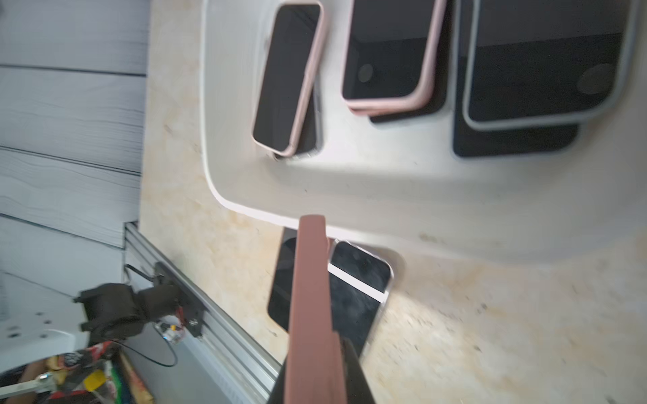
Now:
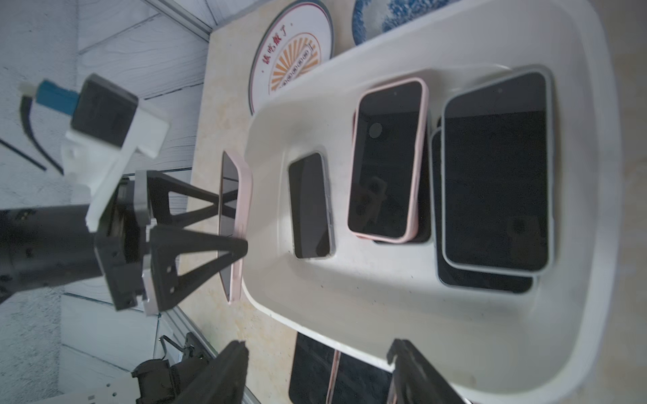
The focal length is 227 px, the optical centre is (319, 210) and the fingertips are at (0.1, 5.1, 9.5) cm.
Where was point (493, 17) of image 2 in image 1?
out of view
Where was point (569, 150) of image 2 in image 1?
out of view
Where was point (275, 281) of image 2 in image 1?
[249, 185]
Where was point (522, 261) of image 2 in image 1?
[572, 102]
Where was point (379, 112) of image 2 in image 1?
out of view
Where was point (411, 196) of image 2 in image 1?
[432, 30]
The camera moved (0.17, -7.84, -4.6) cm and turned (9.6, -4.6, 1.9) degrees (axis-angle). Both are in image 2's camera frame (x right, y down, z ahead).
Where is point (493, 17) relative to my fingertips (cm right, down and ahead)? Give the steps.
In image 1: out of view, so can't triangulate
Estimated depth ≈ 17.0 cm
Right of the camera ≈ 13.0 cm
Down from the camera ≈ -13.6 cm
From the fingertips = (right, down, depth) - fingertips = (13.0, -13.6, 17.0) - (0.1, 5.1, 9.5) = (12.9, -18.7, 7.5) cm
Would closing now pinch that exact spot? no
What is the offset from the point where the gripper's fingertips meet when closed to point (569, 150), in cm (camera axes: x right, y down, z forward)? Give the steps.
In image 1: out of view, so can't triangulate
Estimated depth ≈ 15.9 cm
Right of the camera ≈ 17.6 cm
Down from the camera ≈ -4.0 cm
From the fingertips = (right, down, depth) - fingertips = (17.6, -4.0, 15.9) - (0.1, 5.1, 9.5) = (17.5, -9.1, 6.4) cm
Would closing now pinch that exact spot? no
